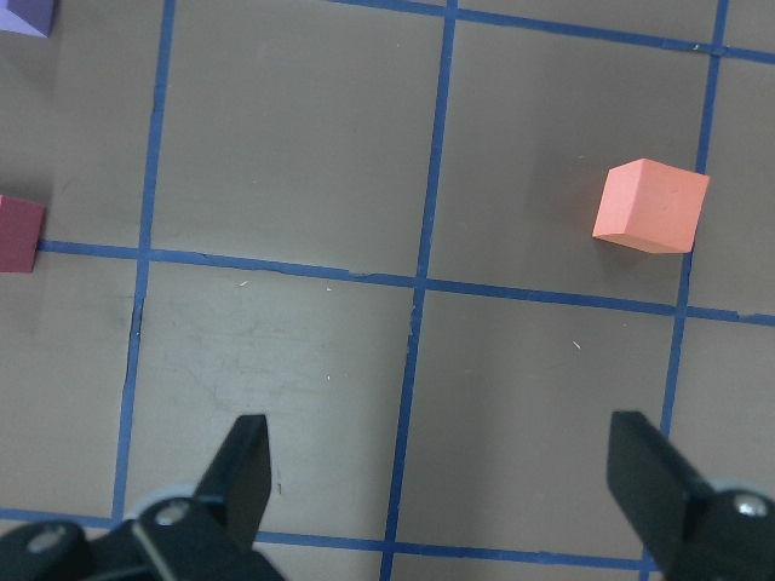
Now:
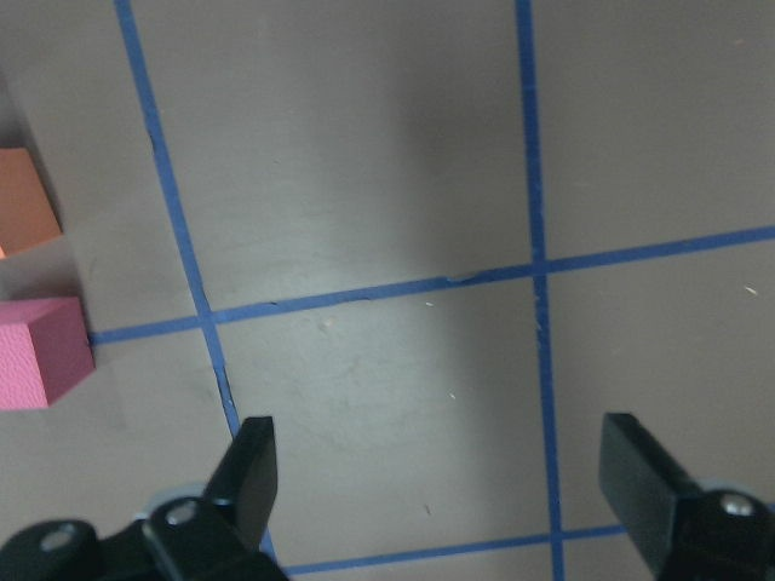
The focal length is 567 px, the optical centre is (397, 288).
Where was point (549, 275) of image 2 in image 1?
[427, 290]
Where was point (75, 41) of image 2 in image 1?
[126, 22]
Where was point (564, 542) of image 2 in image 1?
[395, 555]
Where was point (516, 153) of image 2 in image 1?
[422, 189]
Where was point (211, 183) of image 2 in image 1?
[187, 147]
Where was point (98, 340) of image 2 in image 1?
[45, 247]
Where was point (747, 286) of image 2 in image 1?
[580, 341]
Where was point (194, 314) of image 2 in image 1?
[135, 246]
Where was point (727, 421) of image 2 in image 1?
[552, 461]
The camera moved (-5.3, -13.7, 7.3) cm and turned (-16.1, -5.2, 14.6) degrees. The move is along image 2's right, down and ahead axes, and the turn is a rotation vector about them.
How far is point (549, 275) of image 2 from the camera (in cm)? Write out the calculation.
Same point in image 1: (427, 290)
Lens distortion: small
With the camera's turn undone = (427, 290) rotated by (16.1, 5.2, -14.6) degrees = (460, 112)
Disparity in y = 112 - 275 = -163 px
Pixels from centre = 112 - 288 = -176 px
Depth = (focal length * move down - pixels from centre * move ahead) / disparity = (567 * (-13.7) - (-176) * 7.3) / (-163) = (-7767.9 - (-1284.8)) / (-163) = -6483.1 / (-163) = 39.8 cm
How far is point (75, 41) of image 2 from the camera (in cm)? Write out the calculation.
Same point in image 1: (126, 22)
Lens distortion: small
With the camera's turn undone = (126, 22) rotated by (16.1, 5.2, -14.6) degrees = (60, -98)
Disparity in y = -98 - 41 = -139 px
Pixels from centre = -98 - 288 = -386 px
Depth = (focal length * move down - pixels from centre * move ahead) / disparity = (567 * (-13.7) - (-386) * 7.3) / (-139) = (-7767.9 - (-2817.8)) / (-139) = -4950.1 / (-139) = 35.6 cm
